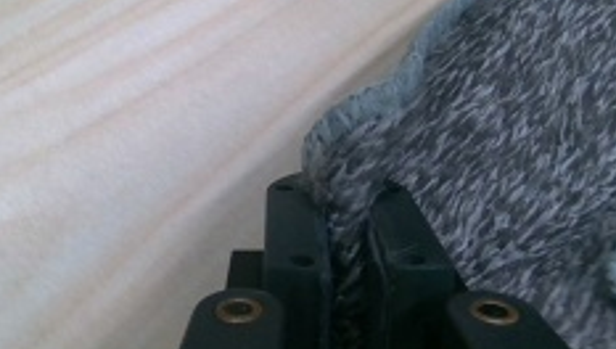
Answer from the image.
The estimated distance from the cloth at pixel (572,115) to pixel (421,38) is 4 cm.
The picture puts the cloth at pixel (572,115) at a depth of 13 cm.
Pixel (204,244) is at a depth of 12 cm.
